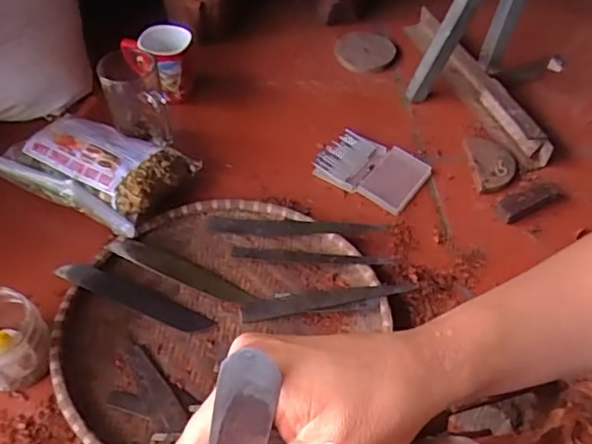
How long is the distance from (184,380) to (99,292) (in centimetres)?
14.0

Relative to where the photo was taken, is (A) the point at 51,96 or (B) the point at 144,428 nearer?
(B) the point at 144,428

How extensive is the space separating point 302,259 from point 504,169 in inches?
11.98

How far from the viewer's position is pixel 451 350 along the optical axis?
24.3 centimetres

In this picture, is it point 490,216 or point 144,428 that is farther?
point 490,216

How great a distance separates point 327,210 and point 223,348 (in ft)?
0.76

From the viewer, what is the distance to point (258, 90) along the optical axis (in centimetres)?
88.3

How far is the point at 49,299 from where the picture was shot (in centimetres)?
62.7

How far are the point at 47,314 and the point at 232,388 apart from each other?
0.47m

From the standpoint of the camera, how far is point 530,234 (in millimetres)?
705

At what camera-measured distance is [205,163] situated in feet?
2.48

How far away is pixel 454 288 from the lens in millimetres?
651

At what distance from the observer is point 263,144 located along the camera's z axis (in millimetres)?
814

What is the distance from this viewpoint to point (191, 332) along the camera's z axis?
1.998ft

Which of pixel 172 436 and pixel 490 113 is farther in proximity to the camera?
pixel 490 113

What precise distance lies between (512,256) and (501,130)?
0.22 metres

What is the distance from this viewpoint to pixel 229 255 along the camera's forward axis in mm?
673

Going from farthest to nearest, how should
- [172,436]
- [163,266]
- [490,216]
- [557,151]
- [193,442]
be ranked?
[557,151] → [490,216] → [163,266] → [172,436] → [193,442]

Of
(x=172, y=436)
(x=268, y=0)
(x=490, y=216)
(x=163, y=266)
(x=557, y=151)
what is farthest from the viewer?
(x=268, y=0)

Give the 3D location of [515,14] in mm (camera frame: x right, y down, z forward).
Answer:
(303, -287, 804)

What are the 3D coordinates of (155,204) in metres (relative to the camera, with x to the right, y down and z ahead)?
(-0.169, -0.021, 0.684)

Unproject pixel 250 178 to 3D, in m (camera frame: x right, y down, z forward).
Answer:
(-0.062, -0.059, 0.770)

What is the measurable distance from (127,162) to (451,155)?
16.83 inches
